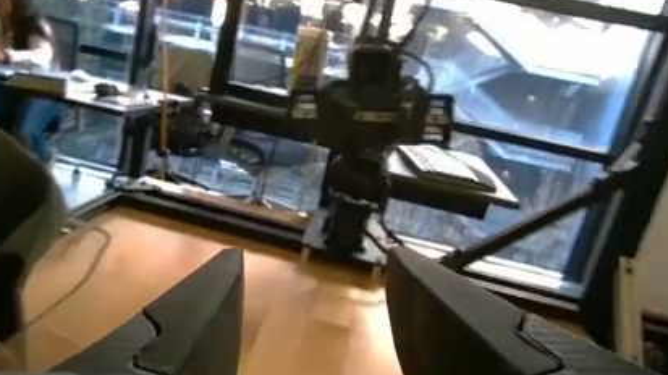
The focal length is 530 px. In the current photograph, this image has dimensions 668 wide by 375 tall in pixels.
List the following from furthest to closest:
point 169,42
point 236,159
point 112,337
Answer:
point 169,42 → point 236,159 → point 112,337

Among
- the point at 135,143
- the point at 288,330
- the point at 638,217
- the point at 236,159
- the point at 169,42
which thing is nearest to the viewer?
the point at 288,330

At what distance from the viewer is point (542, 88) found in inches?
140.30

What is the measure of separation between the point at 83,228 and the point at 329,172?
14.32 inches

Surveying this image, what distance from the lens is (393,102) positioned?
592mm

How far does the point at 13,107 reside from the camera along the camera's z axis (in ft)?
9.35

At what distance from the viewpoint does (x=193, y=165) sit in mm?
2729

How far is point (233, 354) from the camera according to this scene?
0.09 metres

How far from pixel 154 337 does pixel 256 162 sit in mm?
2742

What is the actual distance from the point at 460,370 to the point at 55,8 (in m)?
4.01

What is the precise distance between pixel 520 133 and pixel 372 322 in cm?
323.1

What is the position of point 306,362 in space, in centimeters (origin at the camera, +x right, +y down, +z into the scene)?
(-3.0, 17.9, 53.7)

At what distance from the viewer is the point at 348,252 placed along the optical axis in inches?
31.48

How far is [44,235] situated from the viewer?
31.8cm

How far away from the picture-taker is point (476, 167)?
146.3 cm

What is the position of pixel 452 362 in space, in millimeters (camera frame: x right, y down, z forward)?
(17, 25, 78)

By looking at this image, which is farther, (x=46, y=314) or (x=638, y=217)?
(x=638, y=217)

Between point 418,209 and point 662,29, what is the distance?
299.7 centimetres

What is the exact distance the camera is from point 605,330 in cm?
77.4

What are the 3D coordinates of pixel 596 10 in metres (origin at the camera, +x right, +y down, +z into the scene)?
(1.603, -1.098, 3.440)

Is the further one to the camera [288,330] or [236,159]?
[236,159]

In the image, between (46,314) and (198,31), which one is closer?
(46,314)

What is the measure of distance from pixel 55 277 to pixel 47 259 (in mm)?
49
